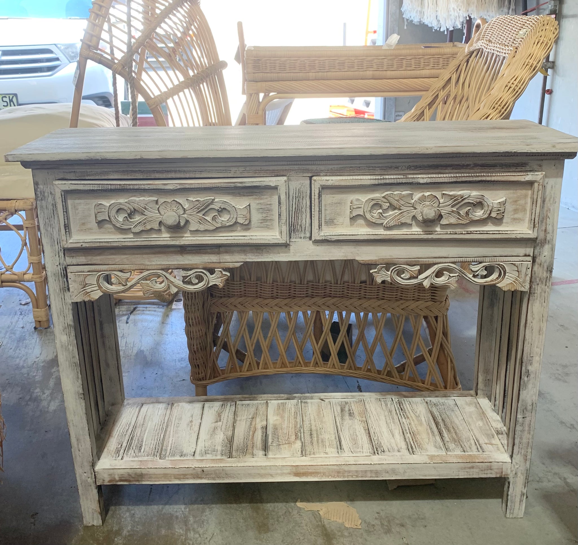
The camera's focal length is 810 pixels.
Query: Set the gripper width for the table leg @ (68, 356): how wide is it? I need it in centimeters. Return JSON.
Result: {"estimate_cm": 4}
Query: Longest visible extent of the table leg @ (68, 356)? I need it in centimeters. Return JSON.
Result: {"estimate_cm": 74}
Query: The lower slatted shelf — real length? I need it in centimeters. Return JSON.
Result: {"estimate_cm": 91}
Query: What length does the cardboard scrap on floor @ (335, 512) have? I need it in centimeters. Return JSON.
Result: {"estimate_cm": 15}
